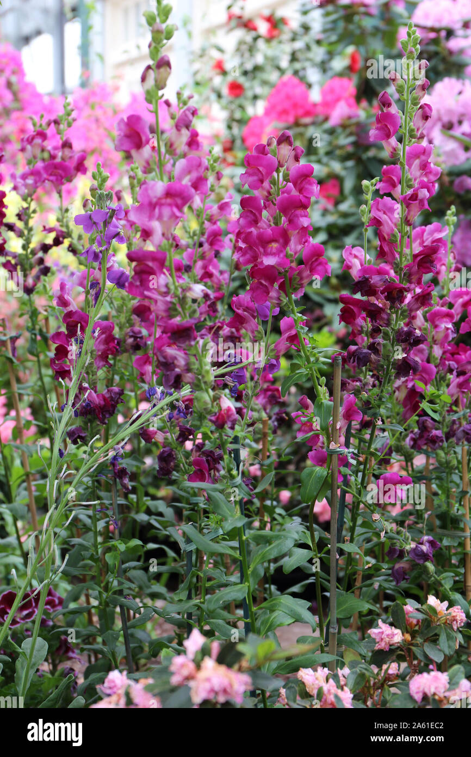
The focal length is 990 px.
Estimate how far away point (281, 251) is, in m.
1.001
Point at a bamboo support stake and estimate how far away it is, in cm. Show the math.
Position in the image: (333, 514)
Endpoints: (331, 671), (338, 355)
Apparent span = √((338 - 331)² + (671 - 355)²) = 316 px
True span ≈ 32.5 cm
Distance = focal length · true span / apparent span = 990 · 32.5 / 316 = 101.8 cm
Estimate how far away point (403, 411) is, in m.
1.185
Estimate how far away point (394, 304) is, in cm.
105.8
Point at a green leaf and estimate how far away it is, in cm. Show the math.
Position in the image: (302, 662)
Endpoints: (273, 671), (334, 655)
Apparent span = √((334 - 273)² + (671 - 655)²) = 63 px
True span ≈ 6.2 cm
Distance = focal length · true span / apparent span = 990 · 6.2 / 63 = 97.4 cm
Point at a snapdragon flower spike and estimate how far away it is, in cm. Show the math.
Position in the image: (275, 232)
Endpoints: (277, 353), (284, 132)
Apparent span = √((284 - 277)² + (353 - 132)²) = 221 px
True span ≈ 22.7 cm
Distance = focal length · true span / apparent span = 990 · 22.7 / 221 = 101.7 cm
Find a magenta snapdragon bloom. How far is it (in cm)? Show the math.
Position in the image: (159, 209)
Endpoints: (141, 238), (180, 182)
Apparent span = √((180 - 141)² + (238 - 182)²) = 68 px
True span ≈ 6.1 cm
Distance = focal length · true span / apparent span = 990 · 6.1 / 68 = 88.8 cm
